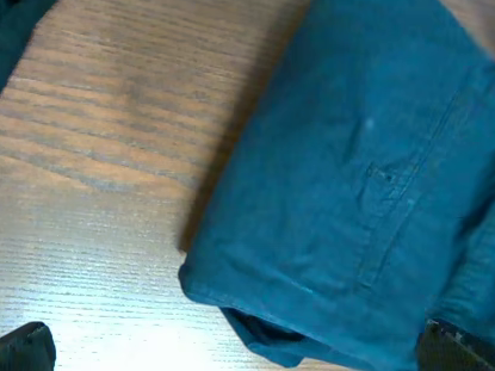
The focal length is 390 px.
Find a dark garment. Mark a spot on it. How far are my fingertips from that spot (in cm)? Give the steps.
Where the fingertips would meet: at (232, 341), depth: about 9.5 cm
Dark garment: at (413, 158), depth: about 28.1 cm
Ahead = object depth - fingertip depth = 28.1 - 9.5 = 18.6 cm
Right of the fingertips: about 12.9 cm
Down from the fingertips: about -6.7 cm
Straight-line distance = sqrt(ahead^2 + right^2 + down^2) = sqrt(18.6^2 + 12.9^2 + (-6.7)^2) = 23.6 cm
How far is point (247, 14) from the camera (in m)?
0.295
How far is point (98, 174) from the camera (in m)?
0.276
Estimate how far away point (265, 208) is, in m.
0.256
